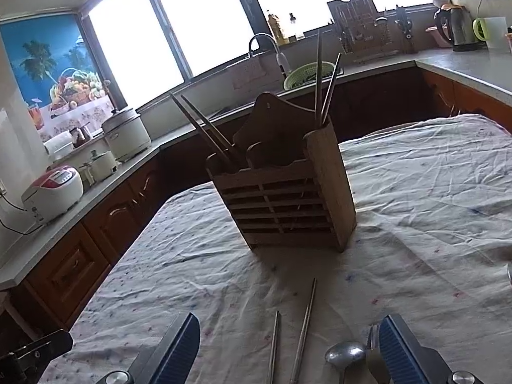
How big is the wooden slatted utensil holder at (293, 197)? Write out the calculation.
True size ≈ 19.1 cm
Opposite edges: (256, 99), (297, 246)
Size in pixels = √((297 − 256)² + (246 − 99)²) = 153 px
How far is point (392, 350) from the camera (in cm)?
10.0
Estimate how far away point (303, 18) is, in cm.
173.7
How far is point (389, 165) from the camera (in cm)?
49.0
